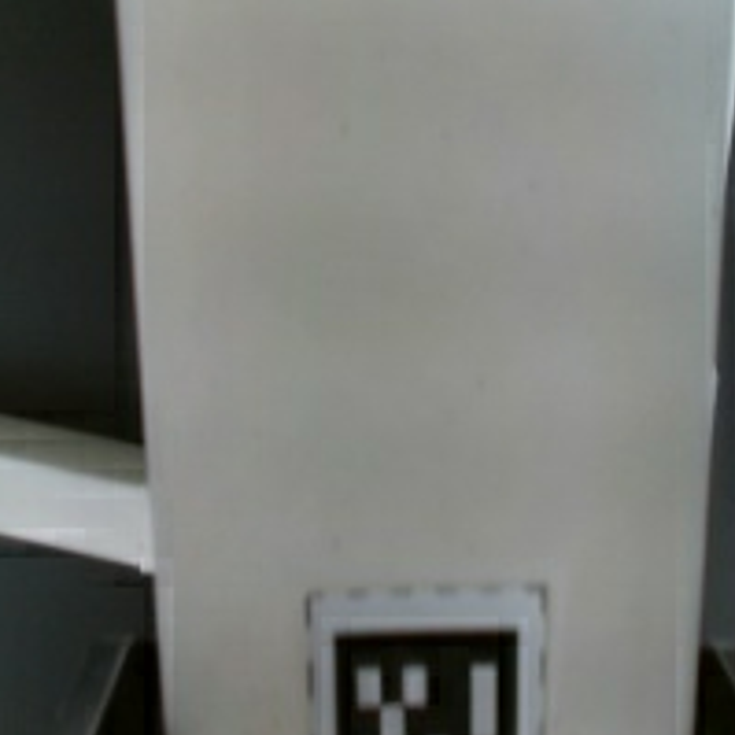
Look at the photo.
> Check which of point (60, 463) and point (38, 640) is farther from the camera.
Point (38, 640)
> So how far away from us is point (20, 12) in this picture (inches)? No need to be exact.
10 in
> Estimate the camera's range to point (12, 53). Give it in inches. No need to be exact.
11 in
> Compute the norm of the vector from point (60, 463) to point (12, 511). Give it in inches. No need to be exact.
1 in
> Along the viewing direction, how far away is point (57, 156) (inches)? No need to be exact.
11 in
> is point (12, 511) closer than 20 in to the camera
Yes
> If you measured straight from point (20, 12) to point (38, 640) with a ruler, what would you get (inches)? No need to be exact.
7 in
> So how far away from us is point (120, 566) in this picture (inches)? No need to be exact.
11 in
